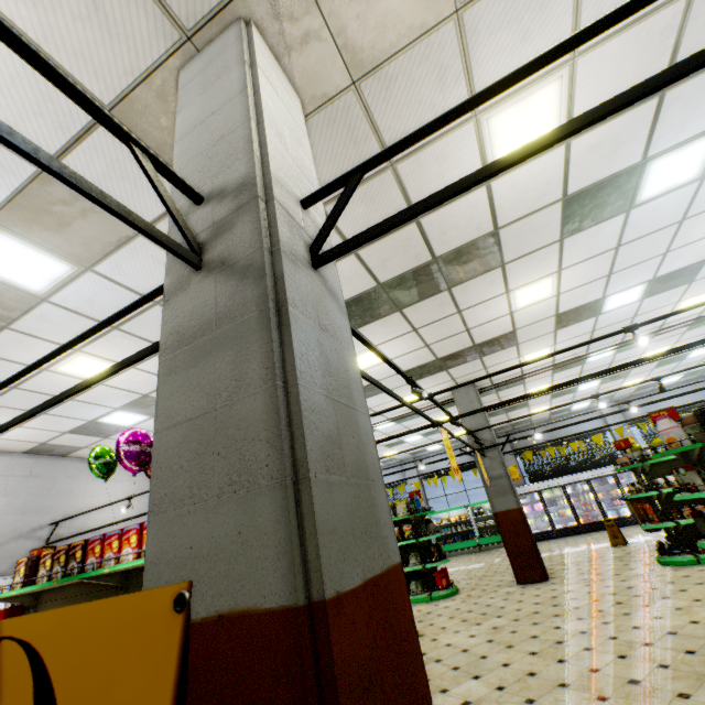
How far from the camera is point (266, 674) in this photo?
0.88 metres

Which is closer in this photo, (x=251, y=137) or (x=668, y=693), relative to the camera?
(x=251, y=137)

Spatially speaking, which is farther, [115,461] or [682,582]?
[682,582]

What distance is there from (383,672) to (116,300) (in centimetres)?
512

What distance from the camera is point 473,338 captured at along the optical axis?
778 centimetres

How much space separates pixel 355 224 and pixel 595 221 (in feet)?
11.8

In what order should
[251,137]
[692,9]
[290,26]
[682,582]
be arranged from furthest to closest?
[682,582] → [692,9] → [290,26] → [251,137]

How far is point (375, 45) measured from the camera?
9.06 feet

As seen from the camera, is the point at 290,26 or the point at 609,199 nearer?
the point at 290,26

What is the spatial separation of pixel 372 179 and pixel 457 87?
1.09 m

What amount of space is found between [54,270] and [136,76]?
2553mm

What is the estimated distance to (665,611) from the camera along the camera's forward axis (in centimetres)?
482

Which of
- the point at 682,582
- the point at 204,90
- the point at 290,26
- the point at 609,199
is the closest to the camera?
the point at 204,90

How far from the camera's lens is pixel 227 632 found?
96 cm

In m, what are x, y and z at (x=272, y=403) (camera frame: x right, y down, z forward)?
(-0.26, 0.17, 1.16)

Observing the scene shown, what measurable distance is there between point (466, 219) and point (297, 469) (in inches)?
173

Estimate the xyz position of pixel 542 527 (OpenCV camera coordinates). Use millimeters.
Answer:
(8642, 7940, 16031)

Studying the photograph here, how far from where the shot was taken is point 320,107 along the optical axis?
3076 millimetres

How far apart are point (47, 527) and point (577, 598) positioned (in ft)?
38.2

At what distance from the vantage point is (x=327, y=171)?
11.9 ft

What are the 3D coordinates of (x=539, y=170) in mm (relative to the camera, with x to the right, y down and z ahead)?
(2177, -2125, 4109)

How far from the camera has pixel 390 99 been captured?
313cm

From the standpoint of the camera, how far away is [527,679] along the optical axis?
3.82 m
